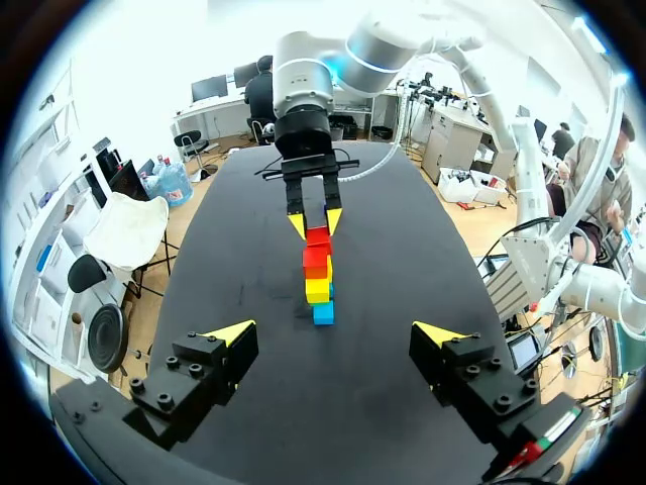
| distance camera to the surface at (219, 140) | 275cm |
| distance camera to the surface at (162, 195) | 153cm |
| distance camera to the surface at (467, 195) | 176cm |
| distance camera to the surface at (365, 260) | 41cm |
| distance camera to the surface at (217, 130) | 269cm |
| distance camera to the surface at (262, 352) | 29cm |
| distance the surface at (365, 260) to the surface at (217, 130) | 354cm |
